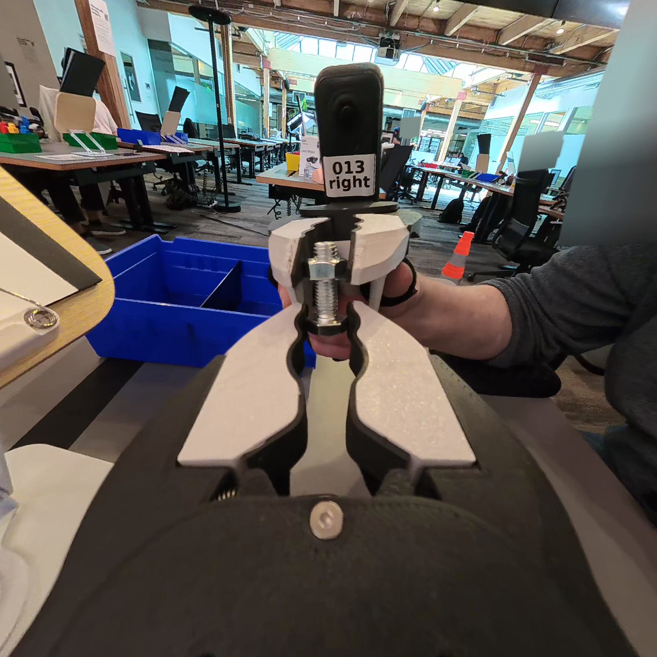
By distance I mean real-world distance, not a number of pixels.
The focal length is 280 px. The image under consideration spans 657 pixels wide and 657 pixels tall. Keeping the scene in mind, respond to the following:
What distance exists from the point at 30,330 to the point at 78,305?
47 millimetres

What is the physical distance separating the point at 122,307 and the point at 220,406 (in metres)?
0.304

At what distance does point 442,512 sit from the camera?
0.050m

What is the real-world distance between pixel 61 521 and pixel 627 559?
1.540ft

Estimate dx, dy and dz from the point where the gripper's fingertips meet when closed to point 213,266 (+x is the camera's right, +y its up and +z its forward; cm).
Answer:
(-20.3, 9.8, 34.5)

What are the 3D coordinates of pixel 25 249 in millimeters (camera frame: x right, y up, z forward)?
(-180, 47, 164)

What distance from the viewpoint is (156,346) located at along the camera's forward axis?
0.342 meters

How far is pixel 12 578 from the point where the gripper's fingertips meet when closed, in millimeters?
273

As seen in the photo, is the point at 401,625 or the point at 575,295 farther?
the point at 575,295

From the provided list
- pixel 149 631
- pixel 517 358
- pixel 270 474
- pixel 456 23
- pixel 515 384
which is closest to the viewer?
pixel 149 631

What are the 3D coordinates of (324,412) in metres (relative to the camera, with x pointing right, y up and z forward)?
(-0.005, -0.101, 0.331)

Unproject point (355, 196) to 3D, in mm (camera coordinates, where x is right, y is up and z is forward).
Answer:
(21, 107, 223)

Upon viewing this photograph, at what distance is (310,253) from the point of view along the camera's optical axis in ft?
0.444

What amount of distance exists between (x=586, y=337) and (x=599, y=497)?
0.175 m

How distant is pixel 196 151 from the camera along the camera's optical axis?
3140 millimetres

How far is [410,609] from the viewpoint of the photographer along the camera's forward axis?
4.0 centimetres

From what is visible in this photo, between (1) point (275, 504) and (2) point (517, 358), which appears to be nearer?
(1) point (275, 504)

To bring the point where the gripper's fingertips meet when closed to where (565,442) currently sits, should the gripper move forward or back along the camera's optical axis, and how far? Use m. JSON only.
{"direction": "forward", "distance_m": 0.196}

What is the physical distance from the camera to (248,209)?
4087mm

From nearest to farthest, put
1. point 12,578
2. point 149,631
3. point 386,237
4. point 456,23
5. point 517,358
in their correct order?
1. point 149,631
2. point 386,237
3. point 12,578
4. point 517,358
5. point 456,23

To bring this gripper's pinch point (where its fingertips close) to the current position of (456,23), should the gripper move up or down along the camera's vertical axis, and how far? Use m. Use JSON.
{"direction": "up", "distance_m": 5.382}

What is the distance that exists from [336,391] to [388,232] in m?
0.269

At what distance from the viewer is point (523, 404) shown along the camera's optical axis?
38.2 cm

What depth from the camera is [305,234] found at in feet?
0.434

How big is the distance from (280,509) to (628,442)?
43.6cm

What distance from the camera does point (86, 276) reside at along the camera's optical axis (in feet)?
0.601
